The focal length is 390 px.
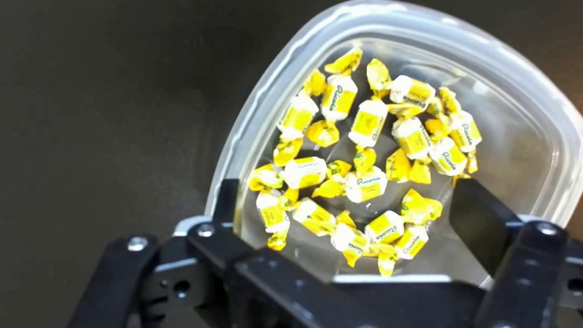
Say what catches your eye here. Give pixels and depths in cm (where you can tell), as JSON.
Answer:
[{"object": "clear bowl", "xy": [512, 137]}, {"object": "dark counter", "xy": [67, 115], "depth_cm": 20.8}]

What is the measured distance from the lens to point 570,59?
237mm

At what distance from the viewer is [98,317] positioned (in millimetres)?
81

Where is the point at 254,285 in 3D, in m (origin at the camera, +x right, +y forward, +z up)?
(-0.008, 0.087, -0.027)

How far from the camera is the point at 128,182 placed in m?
0.225

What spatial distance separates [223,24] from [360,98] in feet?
0.283

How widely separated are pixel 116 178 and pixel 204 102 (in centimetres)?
6.9

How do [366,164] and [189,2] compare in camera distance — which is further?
[366,164]

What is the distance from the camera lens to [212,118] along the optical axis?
0.220 meters

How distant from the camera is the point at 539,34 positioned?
0.229 metres

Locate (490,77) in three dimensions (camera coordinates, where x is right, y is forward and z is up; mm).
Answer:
(98, 196, 43)

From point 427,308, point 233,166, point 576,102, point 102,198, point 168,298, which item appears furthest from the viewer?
point 576,102

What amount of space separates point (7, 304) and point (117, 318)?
223 millimetres

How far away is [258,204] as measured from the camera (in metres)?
0.238

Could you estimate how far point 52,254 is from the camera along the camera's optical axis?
23.4 centimetres

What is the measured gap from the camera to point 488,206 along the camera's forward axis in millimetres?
137

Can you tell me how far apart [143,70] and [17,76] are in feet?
0.212

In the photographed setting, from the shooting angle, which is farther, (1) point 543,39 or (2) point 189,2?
(1) point 543,39
